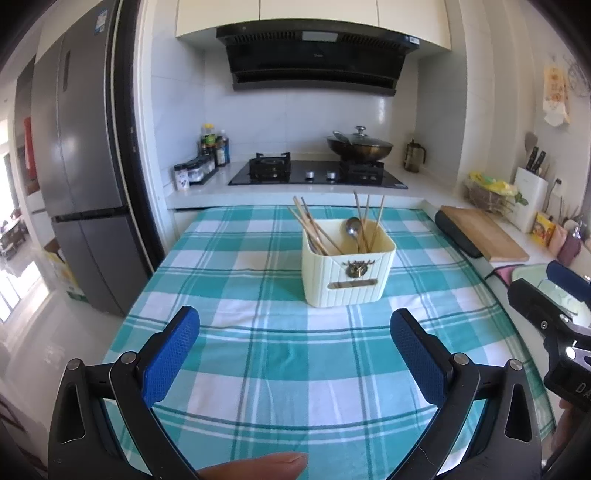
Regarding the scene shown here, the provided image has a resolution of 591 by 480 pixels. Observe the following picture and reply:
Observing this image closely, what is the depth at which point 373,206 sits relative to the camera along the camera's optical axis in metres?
0.804

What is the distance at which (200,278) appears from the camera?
1.619 feet

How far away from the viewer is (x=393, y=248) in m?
0.385

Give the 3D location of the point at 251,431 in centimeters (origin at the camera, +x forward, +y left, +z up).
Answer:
(22.7, 5.6, -25.2)

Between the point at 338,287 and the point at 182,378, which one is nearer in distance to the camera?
the point at 182,378

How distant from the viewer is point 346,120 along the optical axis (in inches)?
44.95

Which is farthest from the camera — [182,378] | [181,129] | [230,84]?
[230,84]

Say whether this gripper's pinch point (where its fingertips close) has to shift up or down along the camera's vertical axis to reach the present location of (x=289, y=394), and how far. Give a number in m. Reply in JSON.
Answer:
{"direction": "down", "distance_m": 0.184}

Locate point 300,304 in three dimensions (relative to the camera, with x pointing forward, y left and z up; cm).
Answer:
(43.7, -1.4, -11.7)

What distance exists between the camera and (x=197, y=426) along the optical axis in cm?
22.2

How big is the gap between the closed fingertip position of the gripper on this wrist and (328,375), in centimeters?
24.8

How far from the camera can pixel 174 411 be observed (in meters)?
0.235

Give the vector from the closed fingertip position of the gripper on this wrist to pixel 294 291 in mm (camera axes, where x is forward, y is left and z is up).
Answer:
(337, -3, -63)

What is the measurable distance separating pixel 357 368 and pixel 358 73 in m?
1.229

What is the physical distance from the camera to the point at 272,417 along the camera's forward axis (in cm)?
24.9

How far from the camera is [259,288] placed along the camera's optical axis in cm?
47.2

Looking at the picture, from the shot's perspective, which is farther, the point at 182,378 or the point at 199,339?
the point at 199,339

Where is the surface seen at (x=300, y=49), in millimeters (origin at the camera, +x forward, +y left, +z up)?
(785, -35, 923)

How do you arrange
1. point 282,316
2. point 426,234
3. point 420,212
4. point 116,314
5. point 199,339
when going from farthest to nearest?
point 116,314 → point 420,212 → point 426,234 → point 282,316 → point 199,339

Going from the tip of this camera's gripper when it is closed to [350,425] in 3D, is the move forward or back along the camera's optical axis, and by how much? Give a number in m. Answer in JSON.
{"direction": "forward", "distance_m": 0.103}

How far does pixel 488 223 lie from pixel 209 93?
1.484m

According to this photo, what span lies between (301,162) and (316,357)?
106.0 cm

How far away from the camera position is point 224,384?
0.947ft

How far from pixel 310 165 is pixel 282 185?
33.6 cm

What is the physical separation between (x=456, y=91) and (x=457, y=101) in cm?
5.5

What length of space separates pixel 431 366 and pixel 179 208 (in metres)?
0.952

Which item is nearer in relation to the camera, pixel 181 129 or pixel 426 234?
pixel 426 234
